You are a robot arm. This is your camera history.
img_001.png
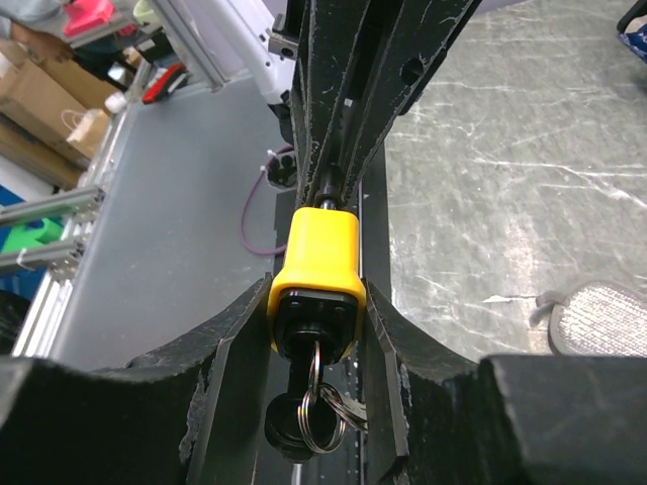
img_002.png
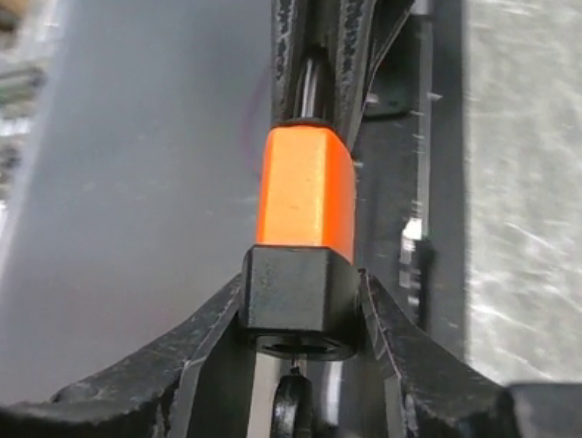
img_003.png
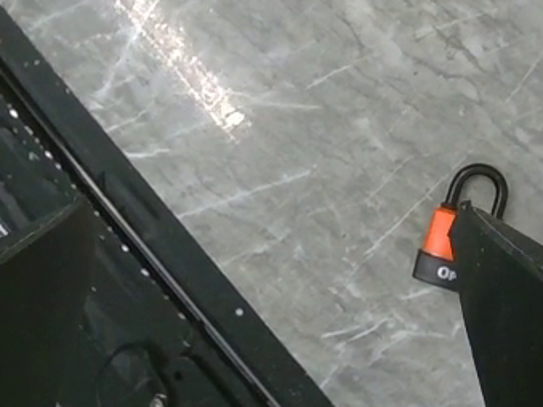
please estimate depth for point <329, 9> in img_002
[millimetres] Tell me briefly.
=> Around 125 millimeters.
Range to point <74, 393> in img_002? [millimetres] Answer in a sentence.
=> Its depth is about 77 millimeters.
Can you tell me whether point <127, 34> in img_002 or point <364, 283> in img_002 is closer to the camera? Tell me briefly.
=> Point <364, 283> in img_002, by the look of it.
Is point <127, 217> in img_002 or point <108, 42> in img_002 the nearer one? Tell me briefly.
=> Point <127, 217> in img_002, by the look of it.
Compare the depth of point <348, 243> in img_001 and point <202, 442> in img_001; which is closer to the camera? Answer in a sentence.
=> Point <202, 442> in img_001 is closest.
